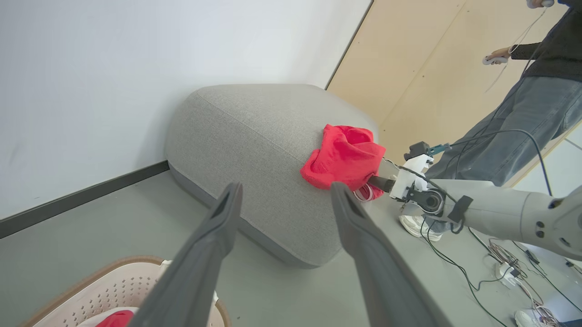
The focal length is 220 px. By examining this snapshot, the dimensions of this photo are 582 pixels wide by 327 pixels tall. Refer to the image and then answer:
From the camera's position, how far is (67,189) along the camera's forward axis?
1.607 feet

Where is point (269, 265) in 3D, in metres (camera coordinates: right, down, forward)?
(-0.054, 0.302, 0.622)

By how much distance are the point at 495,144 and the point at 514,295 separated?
810 millimetres

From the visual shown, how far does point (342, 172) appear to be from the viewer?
495 mm

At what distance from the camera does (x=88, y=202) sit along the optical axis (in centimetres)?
52.0

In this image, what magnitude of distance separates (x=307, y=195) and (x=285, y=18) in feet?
2.226

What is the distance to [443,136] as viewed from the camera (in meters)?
1.666

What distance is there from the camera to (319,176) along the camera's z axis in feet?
1.530

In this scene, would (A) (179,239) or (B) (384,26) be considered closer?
(A) (179,239)

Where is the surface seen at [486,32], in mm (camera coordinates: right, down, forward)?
(1299, -824, 1396)

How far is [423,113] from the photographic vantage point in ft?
5.522

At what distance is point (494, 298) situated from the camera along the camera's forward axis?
913mm

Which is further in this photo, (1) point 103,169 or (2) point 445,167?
(2) point 445,167

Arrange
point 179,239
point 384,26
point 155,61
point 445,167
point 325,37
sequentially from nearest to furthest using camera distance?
point 155,61, point 179,239, point 445,167, point 325,37, point 384,26

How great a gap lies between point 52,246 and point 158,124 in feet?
1.144

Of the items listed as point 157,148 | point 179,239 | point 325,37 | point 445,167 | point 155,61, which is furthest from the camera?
point 325,37

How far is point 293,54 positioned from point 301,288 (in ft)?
3.161

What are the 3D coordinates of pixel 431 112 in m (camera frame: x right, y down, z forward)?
(1.071, -0.339, 1.660)

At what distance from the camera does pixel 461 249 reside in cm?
115.5

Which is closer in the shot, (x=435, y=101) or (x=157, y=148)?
(x=157, y=148)

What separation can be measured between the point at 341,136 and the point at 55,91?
0.571 m

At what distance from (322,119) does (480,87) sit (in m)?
1.522

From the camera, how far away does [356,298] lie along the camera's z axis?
643mm
